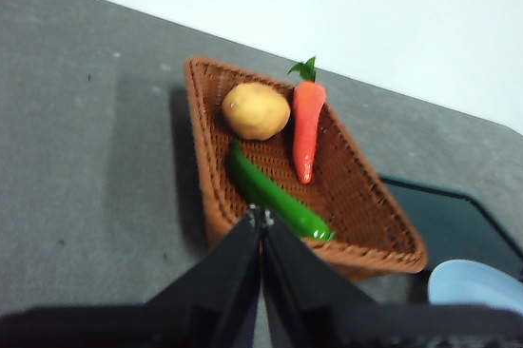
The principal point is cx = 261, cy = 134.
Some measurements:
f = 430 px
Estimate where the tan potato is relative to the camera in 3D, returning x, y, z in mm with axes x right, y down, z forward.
-4, -23, 458
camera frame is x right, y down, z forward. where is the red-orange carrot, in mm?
56, -40, 515
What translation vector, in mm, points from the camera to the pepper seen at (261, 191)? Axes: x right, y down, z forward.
0, 51, 386
